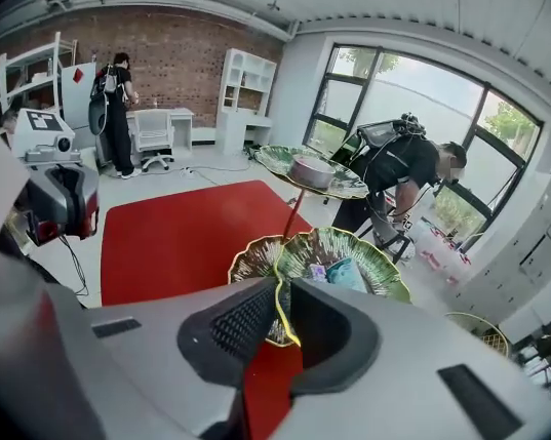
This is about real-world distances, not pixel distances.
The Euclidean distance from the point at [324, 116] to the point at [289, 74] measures 4.1 ft.
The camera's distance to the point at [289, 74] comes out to 8.1 ft.
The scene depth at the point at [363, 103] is 6.3 ft.
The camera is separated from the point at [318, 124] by 9.3 ft.
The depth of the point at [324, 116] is 8.5 ft.
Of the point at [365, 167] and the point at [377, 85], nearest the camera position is the point at [365, 167].
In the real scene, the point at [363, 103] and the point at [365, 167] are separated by 7.0 ft, point to point.
